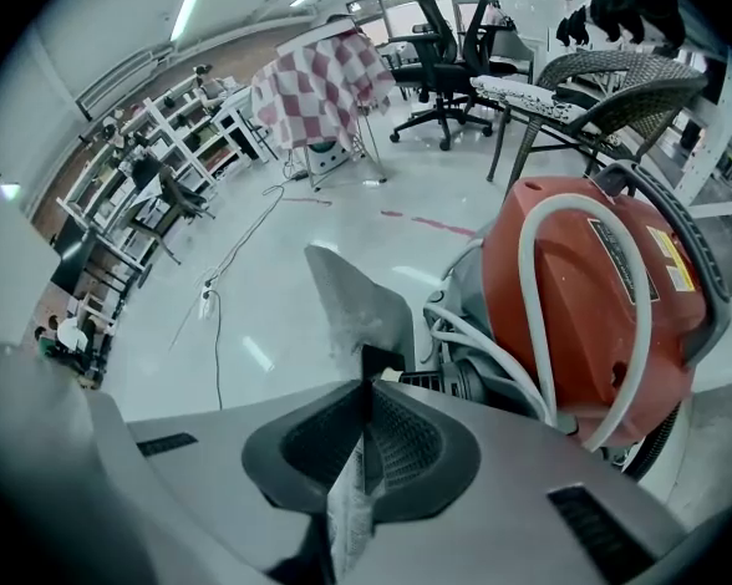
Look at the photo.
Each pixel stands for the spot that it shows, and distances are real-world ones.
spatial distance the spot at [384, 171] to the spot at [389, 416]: 109.1 cm
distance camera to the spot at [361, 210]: 79.0 cm
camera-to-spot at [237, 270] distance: 88.1 cm
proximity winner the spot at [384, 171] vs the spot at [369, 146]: the spot at [384, 171]
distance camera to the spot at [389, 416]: 8.7 cm
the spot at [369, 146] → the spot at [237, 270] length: 116.5 cm
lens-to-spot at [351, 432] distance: 9.5 cm
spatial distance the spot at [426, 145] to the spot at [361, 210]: 69.1 cm
